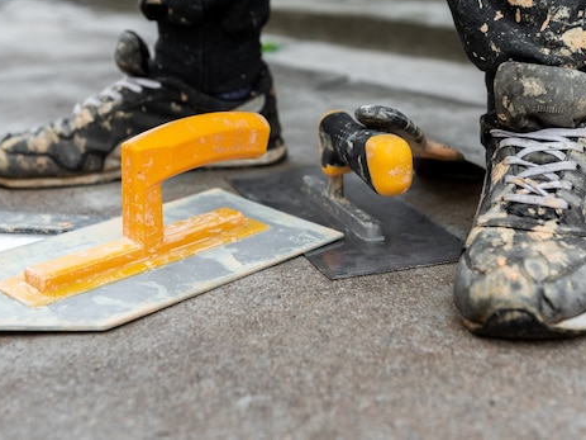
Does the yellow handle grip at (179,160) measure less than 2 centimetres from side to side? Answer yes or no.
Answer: No.
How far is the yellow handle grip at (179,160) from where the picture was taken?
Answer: ~0.863 metres.
